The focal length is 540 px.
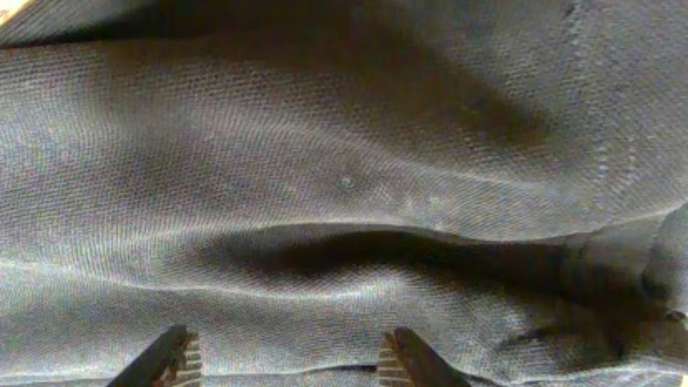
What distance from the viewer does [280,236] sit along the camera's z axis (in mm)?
132

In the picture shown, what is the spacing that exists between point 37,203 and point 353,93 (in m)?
0.075

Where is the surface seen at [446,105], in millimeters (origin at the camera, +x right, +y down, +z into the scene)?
(19, -17, 105)

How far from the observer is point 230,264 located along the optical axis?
132 millimetres

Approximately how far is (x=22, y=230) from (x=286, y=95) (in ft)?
0.236

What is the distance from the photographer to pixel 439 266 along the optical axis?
147 mm

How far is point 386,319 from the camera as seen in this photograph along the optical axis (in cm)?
15.3

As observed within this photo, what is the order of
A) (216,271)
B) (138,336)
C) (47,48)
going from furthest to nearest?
(138,336) > (216,271) > (47,48)

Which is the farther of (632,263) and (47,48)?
(632,263)

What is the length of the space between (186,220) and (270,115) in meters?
0.031

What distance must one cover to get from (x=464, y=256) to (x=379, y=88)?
64 mm

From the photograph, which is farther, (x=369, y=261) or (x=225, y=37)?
(x=369, y=261)

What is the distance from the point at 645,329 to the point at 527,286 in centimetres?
3.7

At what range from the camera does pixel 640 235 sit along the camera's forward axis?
143 millimetres

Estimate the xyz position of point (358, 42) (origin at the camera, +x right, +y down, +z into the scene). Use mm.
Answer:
(2, -28, 100)

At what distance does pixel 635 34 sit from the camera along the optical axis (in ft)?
0.315

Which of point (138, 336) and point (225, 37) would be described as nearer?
point (225, 37)

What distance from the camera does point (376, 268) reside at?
139 millimetres

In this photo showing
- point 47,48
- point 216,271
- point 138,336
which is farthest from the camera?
point 138,336

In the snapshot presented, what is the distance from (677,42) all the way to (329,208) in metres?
0.070

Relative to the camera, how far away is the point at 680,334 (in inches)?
6.59

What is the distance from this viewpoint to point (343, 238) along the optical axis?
0.136m

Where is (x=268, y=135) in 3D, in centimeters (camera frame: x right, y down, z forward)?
(-1.5, -1.1, 10.3)
